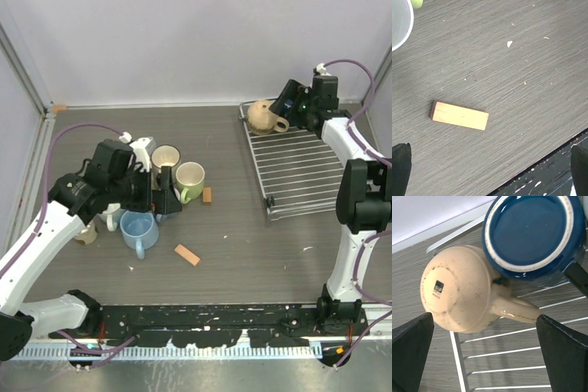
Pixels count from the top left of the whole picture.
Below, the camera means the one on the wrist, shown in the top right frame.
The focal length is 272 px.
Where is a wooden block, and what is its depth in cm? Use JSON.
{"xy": [459, 115], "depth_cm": 35.2}
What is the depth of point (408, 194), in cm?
35.5
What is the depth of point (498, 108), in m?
0.392
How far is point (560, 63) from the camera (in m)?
0.430
